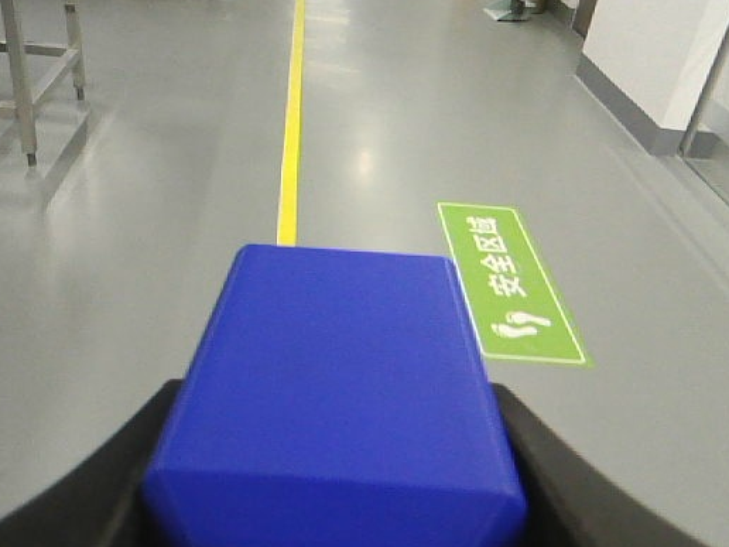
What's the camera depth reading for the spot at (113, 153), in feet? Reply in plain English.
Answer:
In this image, the depth of the spot at (113, 153) is roughly 7.5 feet.
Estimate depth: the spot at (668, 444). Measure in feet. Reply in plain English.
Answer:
The spot at (668, 444) is at a depth of 5.1 feet.
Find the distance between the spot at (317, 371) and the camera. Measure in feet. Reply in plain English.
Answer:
From the lens, the spot at (317, 371) is about 0.4 feet away.
